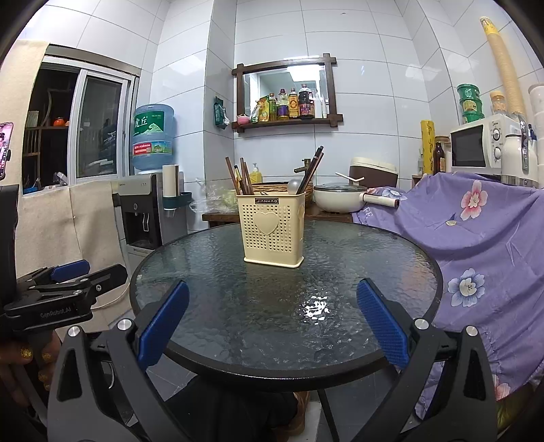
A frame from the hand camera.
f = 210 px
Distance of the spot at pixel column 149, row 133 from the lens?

36.8 inches

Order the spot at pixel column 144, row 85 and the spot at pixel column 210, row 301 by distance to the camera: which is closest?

The spot at pixel column 210, row 301

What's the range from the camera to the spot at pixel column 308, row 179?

16.7 inches

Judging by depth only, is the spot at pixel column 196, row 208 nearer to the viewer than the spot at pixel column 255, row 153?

Yes

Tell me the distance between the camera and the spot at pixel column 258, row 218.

17.5 inches

